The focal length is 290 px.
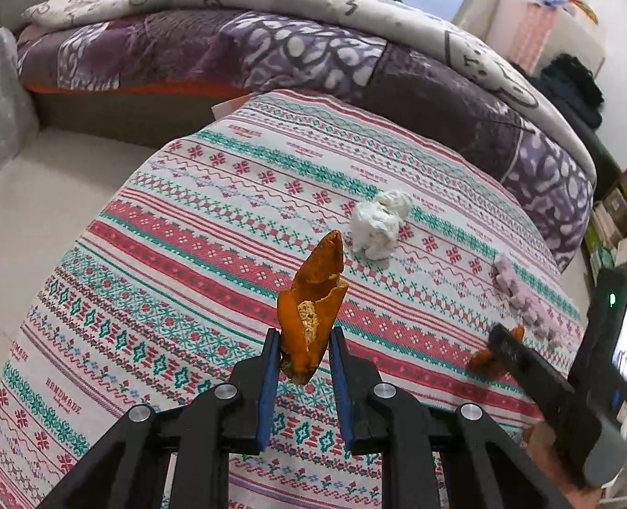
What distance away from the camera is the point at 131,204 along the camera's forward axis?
22.1 centimetres

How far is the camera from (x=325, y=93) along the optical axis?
15.01 inches

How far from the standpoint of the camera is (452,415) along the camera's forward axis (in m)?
0.06

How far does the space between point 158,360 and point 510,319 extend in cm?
32.2

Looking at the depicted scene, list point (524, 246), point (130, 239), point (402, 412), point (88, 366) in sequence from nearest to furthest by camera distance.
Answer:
1. point (402, 412)
2. point (88, 366)
3. point (130, 239)
4. point (524, 246)

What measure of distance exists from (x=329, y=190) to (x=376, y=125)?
16.5 cm

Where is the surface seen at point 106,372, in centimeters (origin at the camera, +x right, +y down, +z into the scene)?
(-14.3, 8.0, 14.7)

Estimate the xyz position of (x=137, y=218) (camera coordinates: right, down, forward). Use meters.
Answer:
(-0.154, -0.033, 0.215)

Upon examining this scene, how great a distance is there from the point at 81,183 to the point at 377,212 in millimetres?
729

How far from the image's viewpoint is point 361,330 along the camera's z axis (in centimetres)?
20.6

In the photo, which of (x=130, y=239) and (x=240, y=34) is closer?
(x=130, y=239)

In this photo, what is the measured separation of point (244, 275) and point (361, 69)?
34.9 cm

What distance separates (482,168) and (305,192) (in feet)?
1.03

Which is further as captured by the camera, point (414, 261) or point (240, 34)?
point (240, 34)

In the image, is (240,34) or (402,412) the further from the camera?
(240,34)

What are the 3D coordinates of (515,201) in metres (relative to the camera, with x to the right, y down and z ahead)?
(0.328, -0.090, 0.372)

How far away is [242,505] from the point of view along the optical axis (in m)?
0.12

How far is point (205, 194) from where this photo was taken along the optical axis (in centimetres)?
24.4

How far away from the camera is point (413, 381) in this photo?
0.19 m

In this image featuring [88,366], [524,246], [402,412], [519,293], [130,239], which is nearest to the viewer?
[402,412]

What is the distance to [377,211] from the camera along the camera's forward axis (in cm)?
22.8

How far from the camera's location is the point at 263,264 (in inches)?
8.57

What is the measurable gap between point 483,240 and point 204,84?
0.48 meters
